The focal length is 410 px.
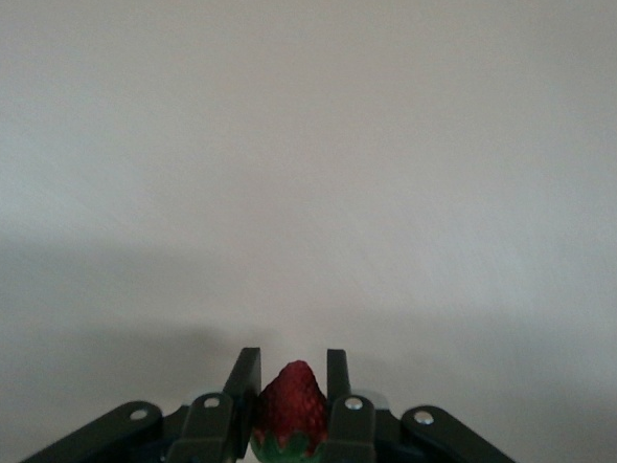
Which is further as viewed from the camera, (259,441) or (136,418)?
(259,441)

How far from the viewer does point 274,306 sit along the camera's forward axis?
230 millimetres

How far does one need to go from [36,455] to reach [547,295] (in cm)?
26.1

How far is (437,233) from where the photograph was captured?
24.2cm

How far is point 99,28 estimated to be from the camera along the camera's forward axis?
23.2 cm

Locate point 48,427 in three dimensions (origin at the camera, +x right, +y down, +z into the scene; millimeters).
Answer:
(-137, 104, 215)

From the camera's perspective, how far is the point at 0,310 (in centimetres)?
21.7

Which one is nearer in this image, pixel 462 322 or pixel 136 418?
pixel 136 418

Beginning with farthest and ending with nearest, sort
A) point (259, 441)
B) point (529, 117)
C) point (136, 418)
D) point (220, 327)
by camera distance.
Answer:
point (529, 117) > point (220, 327) > point (259, 441) > point (136, 418)

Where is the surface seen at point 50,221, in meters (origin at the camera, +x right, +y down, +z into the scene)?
(-0.140, -0.005, 0.222)

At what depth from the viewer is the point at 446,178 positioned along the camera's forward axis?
0.24m

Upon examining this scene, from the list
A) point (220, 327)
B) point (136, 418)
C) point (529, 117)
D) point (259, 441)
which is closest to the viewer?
point (136, 418)

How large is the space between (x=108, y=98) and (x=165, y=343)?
0.460ft

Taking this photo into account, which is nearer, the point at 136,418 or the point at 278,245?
the point at 136,418

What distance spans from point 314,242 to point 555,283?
15.4cm

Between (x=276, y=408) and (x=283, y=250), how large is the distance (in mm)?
108

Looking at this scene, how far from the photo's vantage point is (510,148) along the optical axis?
9.86 inches

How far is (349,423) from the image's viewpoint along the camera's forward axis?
0.11 meters

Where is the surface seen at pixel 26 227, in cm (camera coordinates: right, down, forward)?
(-15.2, -0.2, 22.1)

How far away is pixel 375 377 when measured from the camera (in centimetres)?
23.3

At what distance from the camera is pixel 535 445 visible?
23.9 centimetres

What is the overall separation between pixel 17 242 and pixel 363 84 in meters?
0.21

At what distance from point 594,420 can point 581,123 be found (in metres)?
0.19
